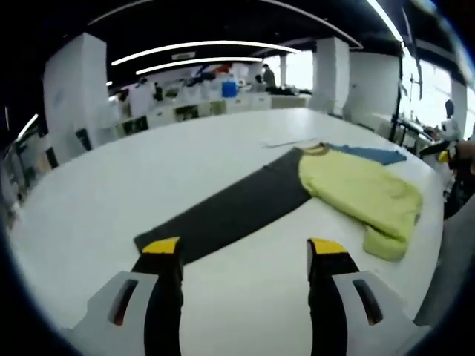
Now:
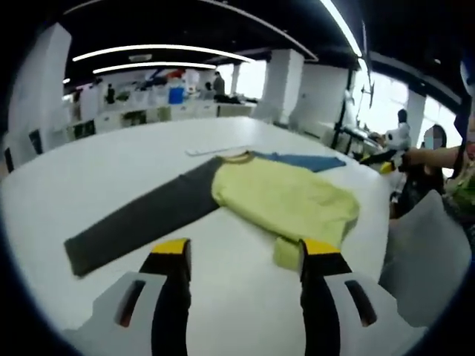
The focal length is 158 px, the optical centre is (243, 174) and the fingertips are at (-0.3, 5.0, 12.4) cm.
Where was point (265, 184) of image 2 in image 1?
[346, 176]
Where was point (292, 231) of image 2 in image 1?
[380, 221]
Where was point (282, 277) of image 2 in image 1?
[374, 264]
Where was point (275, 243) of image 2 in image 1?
[366, 233]
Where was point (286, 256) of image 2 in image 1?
[376, 245]
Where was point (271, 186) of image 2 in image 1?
[352, 178]
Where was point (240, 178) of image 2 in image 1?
[324, 169]
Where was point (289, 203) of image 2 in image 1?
[370, 195]
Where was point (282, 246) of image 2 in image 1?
[373, 236]
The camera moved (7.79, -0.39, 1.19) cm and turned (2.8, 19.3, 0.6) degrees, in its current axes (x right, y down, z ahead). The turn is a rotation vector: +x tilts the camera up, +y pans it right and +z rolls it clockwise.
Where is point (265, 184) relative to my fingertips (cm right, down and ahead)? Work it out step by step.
Match in image 1: (346, 176)
Lens distortion: too large to triangulate
Depth by eye ~ 37.7 cm
Right of the camera = (x - centre x) * depth / focal length = (265 - 243) * 37.7 / 158 = 5.2 cm
Down from the camera = (y - centre y) * depth / focal length = (184 - 174) * 37.7 / 158 = 2.4 cm
From the fingertips = (right, down, depth) - fingertips = (5.2, 2.4, 37.7) - (-0.3, 5.0, 12.4) = (5.5, -2.6, 25.3) cm
Would the fingertips close on that exact spot? no
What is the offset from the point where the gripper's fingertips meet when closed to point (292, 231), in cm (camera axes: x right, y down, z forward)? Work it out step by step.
Match in image 1: (380, 221)
Lens distortion: too large to triangulate
Depth by eye ~ 23.1 cm
Right of the camera ~ 7.7 cm
Down from the camera ~ 9.0 cm
From the fingertips = (right, down, depth) - fingertips = (7.7, 9.0, 23.1) - (-0.3, 5.0, 12.4) = (8.0, 4.0, 10.7) cm
Would the fingertips close on that exact spot? no
